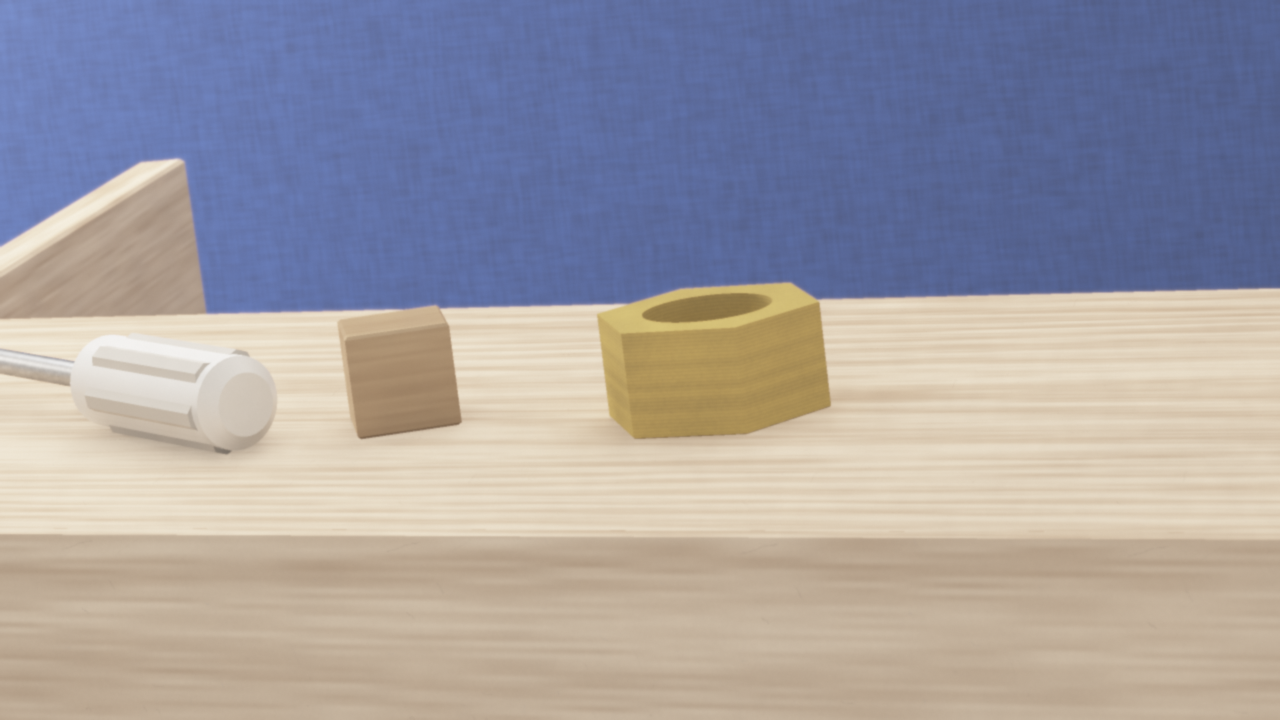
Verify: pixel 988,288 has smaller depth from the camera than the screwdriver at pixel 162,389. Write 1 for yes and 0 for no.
0
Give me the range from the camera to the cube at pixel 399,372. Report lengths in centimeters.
Looks like 78.9 cm.
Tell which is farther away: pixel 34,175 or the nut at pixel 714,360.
Pixel 34,175 is more distant.
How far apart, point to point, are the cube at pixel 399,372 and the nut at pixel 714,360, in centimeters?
Close to 7.0 cm.
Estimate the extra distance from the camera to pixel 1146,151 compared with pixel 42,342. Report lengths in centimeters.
Roughly 51.7 cm.
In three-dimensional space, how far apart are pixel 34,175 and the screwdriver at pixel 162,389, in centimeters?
I'd say 79.9 cm.
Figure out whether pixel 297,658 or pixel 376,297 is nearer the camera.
Pixel 297,658, I think.
